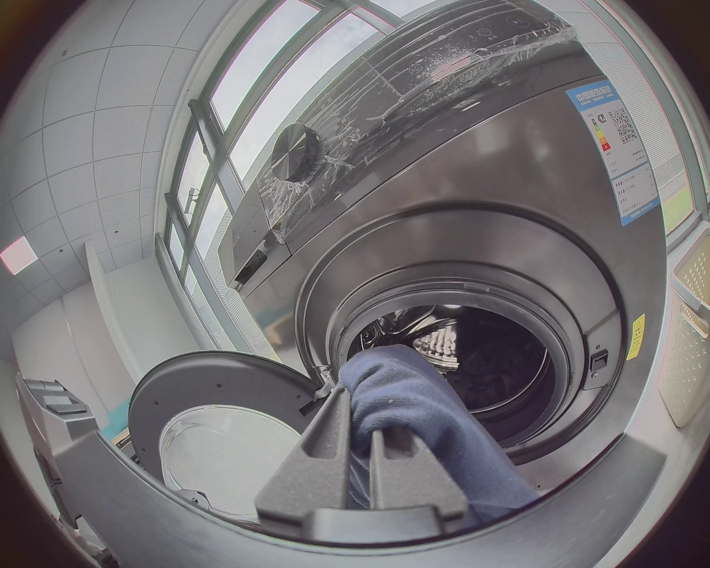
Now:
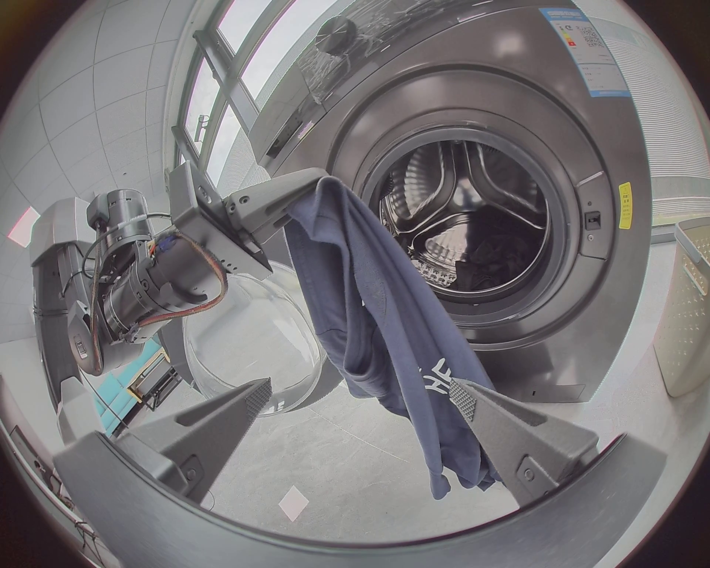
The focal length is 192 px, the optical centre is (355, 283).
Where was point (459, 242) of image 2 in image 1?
[447, 342]
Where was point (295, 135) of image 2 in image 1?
[262, 270]
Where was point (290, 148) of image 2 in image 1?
[257, 281]
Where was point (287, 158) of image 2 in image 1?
[256, 290]
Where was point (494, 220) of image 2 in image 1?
[484, 320]
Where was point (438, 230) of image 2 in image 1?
[425, 332]
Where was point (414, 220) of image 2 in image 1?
[400, 323]
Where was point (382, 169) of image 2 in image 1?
[360, 326]
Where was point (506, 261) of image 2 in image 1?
[501, 374]
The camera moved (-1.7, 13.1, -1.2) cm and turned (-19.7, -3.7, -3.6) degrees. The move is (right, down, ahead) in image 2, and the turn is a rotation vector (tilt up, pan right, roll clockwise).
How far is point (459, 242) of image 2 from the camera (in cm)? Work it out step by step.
Match in image 1: (447, 342)
Lens distortion: too large to triangulate
Estimated depth ≈ 51.4 cm
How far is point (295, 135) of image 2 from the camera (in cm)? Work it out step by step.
Match in image 1: (262, 270)
Lens distortion: too large to triangulate
Estimated depth ≈ 26.9 cm
